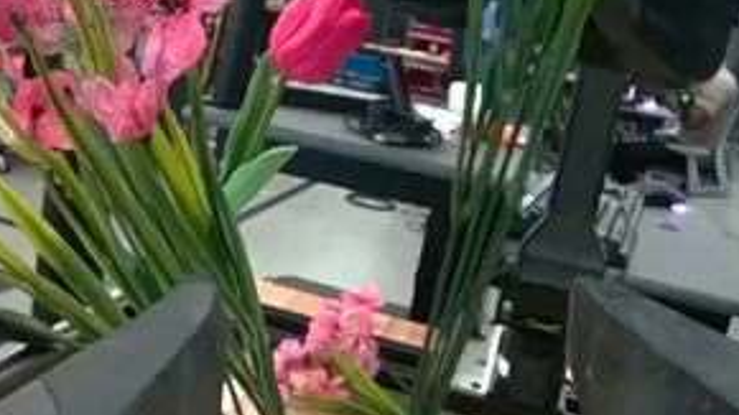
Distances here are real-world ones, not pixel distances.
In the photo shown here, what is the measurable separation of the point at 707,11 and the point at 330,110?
0.96 meters

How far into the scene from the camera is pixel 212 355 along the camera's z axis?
0.310ft

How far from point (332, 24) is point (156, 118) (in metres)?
0.16

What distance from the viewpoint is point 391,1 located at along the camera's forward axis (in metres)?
0.34

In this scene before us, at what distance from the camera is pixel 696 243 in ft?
4.07

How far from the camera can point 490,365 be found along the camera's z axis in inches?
29.52

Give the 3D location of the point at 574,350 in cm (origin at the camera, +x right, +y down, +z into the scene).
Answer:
(2.6, 1.8, 10.7)

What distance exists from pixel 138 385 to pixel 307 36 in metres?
0.29

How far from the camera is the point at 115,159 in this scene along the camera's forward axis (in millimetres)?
212

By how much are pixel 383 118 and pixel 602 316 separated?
104.2 cm

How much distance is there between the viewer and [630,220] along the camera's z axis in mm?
1256

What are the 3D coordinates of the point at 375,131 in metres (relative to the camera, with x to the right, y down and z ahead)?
(0.007, -0.104, 1.107)

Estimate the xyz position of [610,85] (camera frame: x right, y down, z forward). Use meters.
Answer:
(0.196, -0.101, 0.683)

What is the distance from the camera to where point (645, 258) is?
3.612 feet

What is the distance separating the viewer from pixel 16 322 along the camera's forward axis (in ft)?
2.05

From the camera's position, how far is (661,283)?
100.3cm

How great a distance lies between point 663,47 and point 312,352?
0.45 meters

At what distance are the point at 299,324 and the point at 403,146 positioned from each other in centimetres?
36.8
